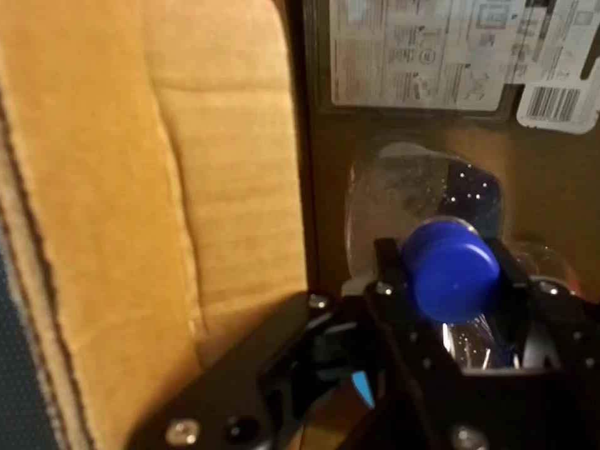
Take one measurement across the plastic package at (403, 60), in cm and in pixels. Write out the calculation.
Real size ~ 11.7 cm
Edges: (306, 60), (507, 60)
Size in pixels = 507 - 306 = 201 px
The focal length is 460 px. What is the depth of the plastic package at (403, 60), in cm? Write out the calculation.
Distance = focal length * real size / size in pixels = 460 * 11.7 / 201 = 26.8 cm
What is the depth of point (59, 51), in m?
0.067
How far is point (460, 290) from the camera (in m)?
0.146
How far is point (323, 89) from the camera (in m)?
0.271
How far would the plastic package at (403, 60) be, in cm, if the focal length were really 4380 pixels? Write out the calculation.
Distance = focal length * real size / size in pixels = 4380 * 11.7 / 201 = 255.0 cm
